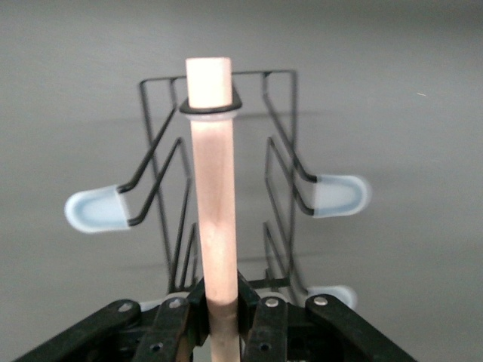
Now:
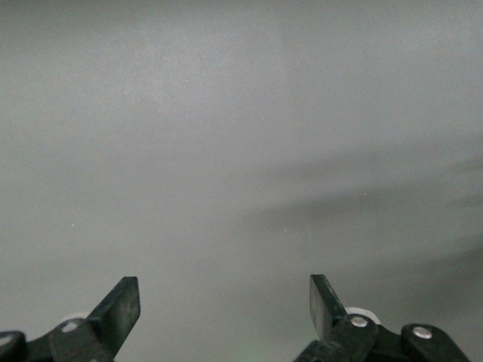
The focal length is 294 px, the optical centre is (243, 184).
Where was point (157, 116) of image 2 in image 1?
[23, 129]
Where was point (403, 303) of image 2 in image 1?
out of view
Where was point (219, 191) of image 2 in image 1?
hidden
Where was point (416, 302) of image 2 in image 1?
out of view
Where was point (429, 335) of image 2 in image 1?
on the gripper
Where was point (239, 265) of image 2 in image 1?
hidden
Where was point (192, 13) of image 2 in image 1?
[77, 19]
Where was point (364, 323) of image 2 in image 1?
on the gripper
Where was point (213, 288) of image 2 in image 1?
hidden
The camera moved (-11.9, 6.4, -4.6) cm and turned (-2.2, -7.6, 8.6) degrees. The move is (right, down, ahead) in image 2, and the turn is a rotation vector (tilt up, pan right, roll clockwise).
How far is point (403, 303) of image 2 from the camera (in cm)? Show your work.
Same point in image 1: out of view, so can't triangulate
Depth ≈ 57.9 cm
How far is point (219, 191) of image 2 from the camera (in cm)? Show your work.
Same point in image 1: hidden, so can't triangulate
Depth ≈ 52.4 cm
